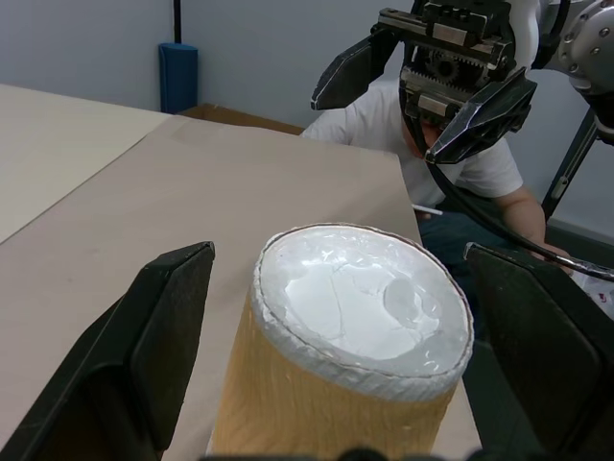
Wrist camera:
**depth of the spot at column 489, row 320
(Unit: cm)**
9.0

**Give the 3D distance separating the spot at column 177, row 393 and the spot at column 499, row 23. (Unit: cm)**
21.8

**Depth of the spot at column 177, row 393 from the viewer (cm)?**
7.7

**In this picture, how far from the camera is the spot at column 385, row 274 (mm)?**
92

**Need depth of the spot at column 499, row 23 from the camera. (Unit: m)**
0.190

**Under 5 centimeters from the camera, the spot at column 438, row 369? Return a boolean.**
false

